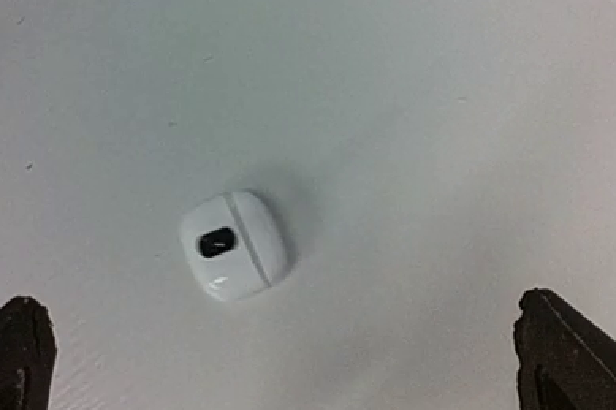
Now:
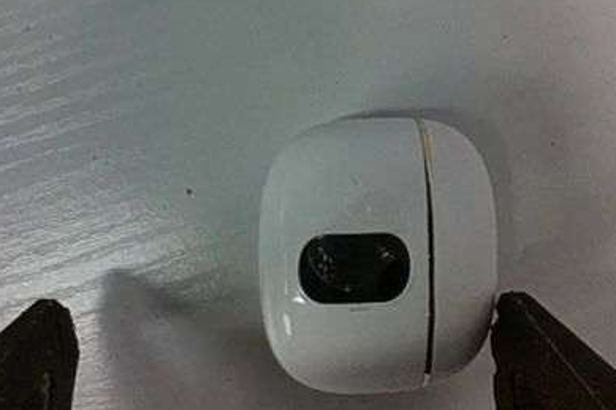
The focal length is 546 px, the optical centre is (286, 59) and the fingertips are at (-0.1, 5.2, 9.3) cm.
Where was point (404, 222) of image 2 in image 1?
[230, 221]
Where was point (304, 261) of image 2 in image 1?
[199, 246]
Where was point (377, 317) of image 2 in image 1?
[232, 259]
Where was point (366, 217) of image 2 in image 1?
[216, 224]
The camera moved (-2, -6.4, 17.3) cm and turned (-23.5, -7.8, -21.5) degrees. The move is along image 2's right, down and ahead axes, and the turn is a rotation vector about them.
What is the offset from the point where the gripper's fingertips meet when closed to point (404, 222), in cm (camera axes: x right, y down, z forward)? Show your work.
Same point in image 1: (230, 221)
Lens distortion: small
Without the rotation = (230, 221) rotated by (23.5, 7.8, 21.5) degrees = (292, -20)
Shift in y = -20 - 222 = -242 px
Pixels from centre = -20 - 59 = -79 px
Depth = (focal length * move down - pixels from centre * move ahead) / shift = (546 * (-6.4) - (-79) * 17.3) / (-242) = (-3494.4 - (-1366.7)) / (-242) = -2127.7 / (-242) = 8.8 cm
Right of the camera = (x - centre x) * depth / focal length = (404 - 286) * 8.8 / 546 = 1.9 cm
Down from the camera = (y - centre y) * depth / focal length = (222 - 59) * 8.8 / 546 = 2.6 cm
Offset = (right, down, depth) - fingertips = (1.9, 2.6, 8.8) - (-0.1, 5.2, 9.3) = (2.0, -2.6, -0.5) cm
Would the fingertips close on that exact spot? no
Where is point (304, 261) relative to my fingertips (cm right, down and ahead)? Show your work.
Same point in image 1: (199, 246)
Lens distortion: small
Without the rotation = (199, 246) rotated by (23.5, 7.8, 21.5) degrees = (257, -10)
Shift in y = -10 - 261 = -271 px
Pixels from centre = -10 - 59 = -69 px
Depth = (focal length * move down - pixels from centre * move ahead) / shift = (546 * (-6.4) - (-69) * 17.3) / (-271) = (-3494.4 - (-1193.7)) / (-271) = -2300.7 / (-271) = 8.5 cm
Right of the camera: about 0.3 cm
Down from the camera: about 3.3 cm
Offset = (right, down, depth) - fingertips = (0.3, 3.3, 8.5) - (-0.1, 5.2, 9.3) = (0.4, -1.9, -0.8) cm
Would the fingertips close on that exact spot? no
